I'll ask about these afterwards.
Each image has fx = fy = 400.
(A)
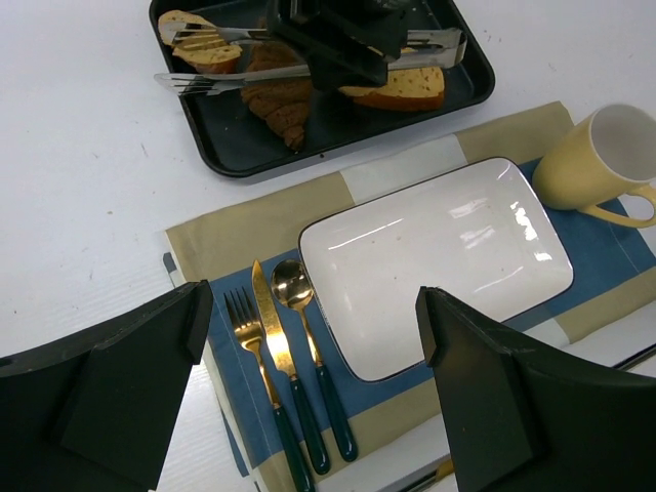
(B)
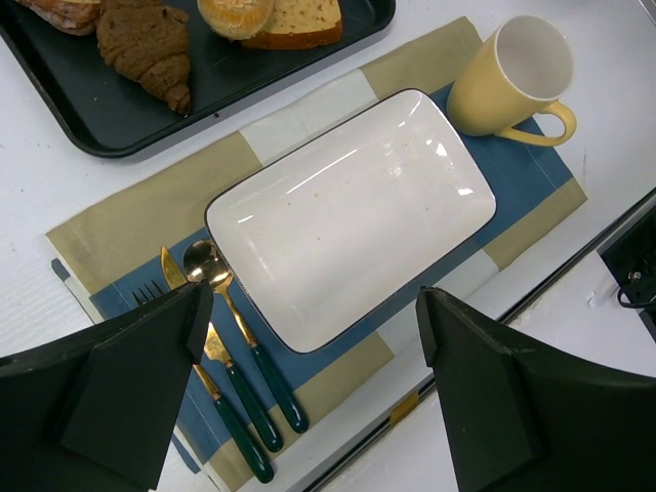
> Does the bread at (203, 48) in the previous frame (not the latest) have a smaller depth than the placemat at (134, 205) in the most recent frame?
no
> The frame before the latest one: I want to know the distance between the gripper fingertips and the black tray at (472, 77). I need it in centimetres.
~43.3cm
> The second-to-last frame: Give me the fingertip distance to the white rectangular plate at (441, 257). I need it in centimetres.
~27.8cm
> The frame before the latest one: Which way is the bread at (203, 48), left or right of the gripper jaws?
left
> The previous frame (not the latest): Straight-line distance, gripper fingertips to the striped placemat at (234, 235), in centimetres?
~24.9cm
